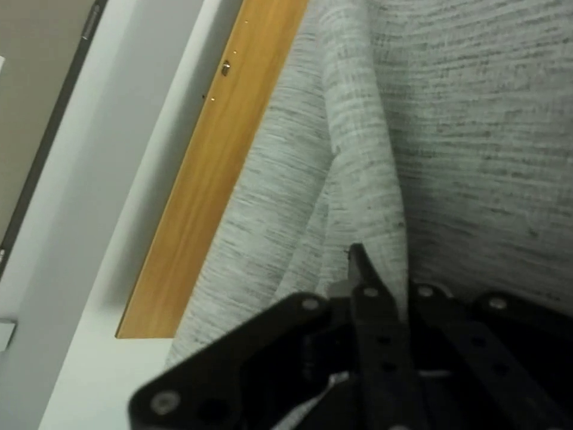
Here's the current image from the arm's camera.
measured depth of the spot at (479, 358) (feet) ... 0.3
depth of the spot at (54, 353) (feet) ... 4.4
distance camera to the spot at (102, 84) (feet) ... 4.9
